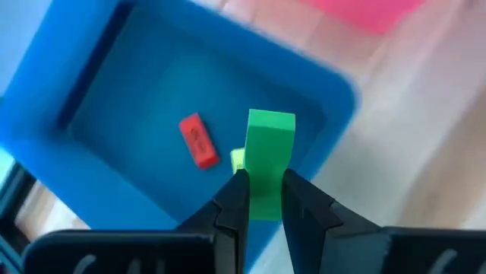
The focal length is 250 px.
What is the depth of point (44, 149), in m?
0.24
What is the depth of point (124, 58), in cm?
26.3
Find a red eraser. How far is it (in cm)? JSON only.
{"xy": [199, 142], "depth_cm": 22.8}
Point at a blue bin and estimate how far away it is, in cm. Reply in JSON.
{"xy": [115, 114], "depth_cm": 26.3}
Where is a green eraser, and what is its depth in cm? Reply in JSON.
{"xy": [269, 141], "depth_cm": 9.8}
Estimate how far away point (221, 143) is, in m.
0.23
